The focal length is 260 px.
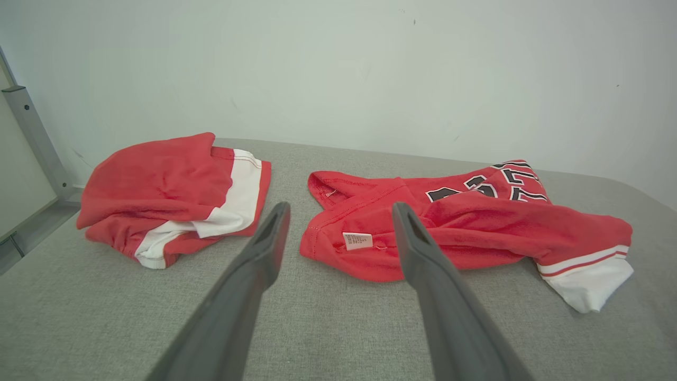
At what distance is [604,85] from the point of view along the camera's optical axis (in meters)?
0.598

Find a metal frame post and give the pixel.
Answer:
[36,137]

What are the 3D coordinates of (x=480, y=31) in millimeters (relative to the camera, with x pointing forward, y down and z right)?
(542, -327, 311)

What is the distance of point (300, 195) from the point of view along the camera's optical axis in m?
0.328

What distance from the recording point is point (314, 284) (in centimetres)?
22.8

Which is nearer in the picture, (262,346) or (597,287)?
(262,346)

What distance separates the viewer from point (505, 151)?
2.248 feet

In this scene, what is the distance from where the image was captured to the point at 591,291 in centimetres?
22.6

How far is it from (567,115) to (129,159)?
0.897 meters

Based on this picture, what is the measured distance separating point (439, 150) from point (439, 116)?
3.63 inches

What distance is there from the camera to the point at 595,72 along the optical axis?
0.584 m

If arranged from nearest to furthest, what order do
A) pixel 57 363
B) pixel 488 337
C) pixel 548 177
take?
pixel 488 337 < pixel 57 363 < pixel 548 177

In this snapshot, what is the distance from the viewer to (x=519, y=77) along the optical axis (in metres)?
0.591

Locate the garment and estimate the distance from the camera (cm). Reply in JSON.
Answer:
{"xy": [476, 227], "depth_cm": 25.4}

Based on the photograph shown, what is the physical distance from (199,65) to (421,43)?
49.6 cm

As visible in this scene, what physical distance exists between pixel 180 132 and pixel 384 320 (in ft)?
2.174

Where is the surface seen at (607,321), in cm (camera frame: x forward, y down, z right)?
(23.1, 13.4, 26.3)

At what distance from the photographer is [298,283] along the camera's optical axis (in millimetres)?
229
